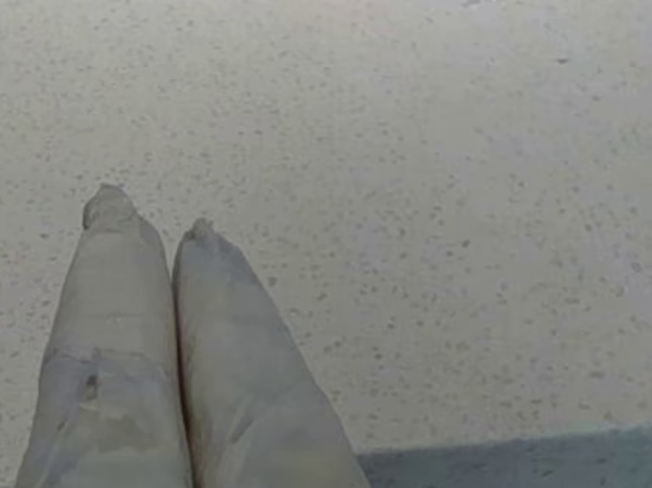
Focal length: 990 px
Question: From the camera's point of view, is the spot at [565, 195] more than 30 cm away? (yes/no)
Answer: yes

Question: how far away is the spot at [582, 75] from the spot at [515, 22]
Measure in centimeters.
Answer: 5.7 cm

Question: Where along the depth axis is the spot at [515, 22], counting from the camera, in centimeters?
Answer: 56.6 cm

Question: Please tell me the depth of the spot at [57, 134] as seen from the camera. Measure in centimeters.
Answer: 46.3 cm

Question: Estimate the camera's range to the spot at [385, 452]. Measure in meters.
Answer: 0.340 m

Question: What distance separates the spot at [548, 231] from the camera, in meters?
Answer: 0.434 m

